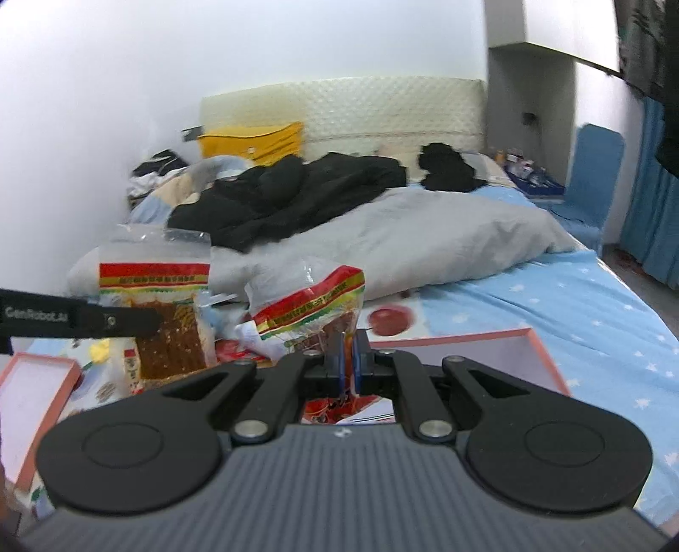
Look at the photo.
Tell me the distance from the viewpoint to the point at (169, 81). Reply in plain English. The depth is 5.5 ft.
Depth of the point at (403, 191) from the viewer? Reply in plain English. That's 3.0 ft.
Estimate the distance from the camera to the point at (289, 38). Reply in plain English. It's 5.2 ft away.
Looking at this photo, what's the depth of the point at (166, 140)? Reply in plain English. It's 6.2 ft away.
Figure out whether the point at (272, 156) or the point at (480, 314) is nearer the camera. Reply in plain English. The point at (480, 314) is nearer.
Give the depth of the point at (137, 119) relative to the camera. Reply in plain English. It's roughly 5.4 ft from the lens.
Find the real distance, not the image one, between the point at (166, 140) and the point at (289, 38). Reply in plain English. About 3.7 ft apart.
